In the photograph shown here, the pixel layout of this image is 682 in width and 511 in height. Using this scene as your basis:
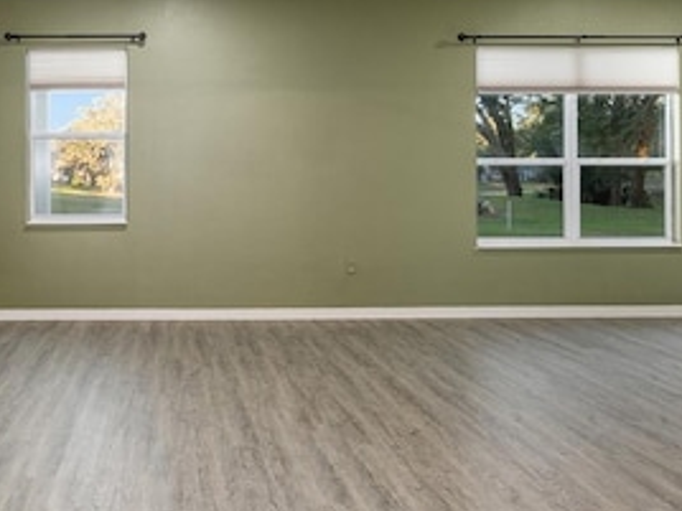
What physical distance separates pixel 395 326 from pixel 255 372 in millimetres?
1803

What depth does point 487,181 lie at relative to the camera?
7982mm

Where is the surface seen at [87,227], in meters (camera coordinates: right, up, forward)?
(-2.08, 0.22, 6.07)

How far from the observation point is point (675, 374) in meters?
5.26

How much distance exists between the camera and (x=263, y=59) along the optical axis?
628 cm

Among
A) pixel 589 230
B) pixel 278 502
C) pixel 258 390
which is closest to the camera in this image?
pixel 278 502

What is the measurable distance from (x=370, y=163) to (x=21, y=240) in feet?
9.72

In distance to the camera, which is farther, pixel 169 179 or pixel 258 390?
pixel 169 179

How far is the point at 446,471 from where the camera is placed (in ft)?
11.0

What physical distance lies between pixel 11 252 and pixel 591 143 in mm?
5333

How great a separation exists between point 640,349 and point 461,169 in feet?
6.07

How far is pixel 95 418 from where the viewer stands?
12.2 ft

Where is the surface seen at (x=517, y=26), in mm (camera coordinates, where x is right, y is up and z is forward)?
(1424, 1931, 6715)

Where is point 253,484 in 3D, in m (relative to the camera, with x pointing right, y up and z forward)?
(-0.36, -0.87, 3.06)

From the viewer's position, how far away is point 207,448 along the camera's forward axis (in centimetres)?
341

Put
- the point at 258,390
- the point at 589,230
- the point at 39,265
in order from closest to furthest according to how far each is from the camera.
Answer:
1. the point at 258,390
2. the point at 39,265
3. the point at 589,230

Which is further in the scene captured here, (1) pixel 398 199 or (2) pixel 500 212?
(2) pixel 500 212

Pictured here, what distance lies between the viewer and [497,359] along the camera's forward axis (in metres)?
5.40

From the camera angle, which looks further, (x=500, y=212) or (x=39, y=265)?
(x=500, y=212)

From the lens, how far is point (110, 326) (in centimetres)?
591

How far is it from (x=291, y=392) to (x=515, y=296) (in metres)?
3.06

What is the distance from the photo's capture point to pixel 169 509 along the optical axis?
2776 millimetres

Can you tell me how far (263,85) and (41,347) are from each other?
277cm
